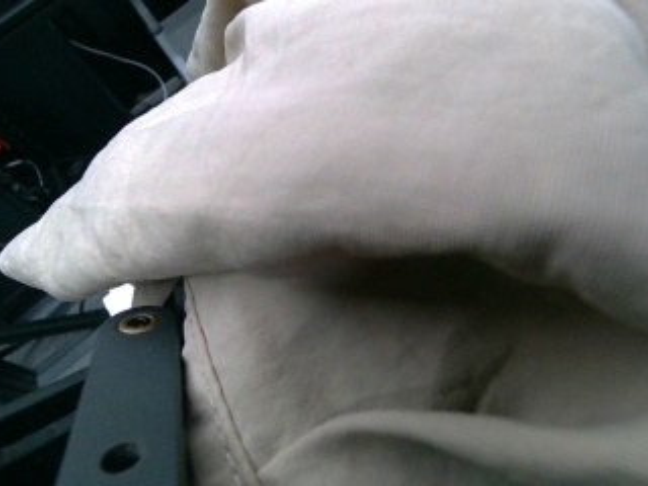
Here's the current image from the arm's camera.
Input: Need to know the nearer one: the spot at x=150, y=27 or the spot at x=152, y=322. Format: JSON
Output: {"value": "spot at x=152, y=322"}
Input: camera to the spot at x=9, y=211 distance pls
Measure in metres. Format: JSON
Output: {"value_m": 1.35}
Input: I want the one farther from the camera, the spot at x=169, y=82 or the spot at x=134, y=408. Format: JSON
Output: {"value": "spot at x=169, y=82"}
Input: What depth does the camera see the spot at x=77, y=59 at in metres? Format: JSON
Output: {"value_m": 1.42}
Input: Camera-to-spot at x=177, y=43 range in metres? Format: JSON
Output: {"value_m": 1.57}
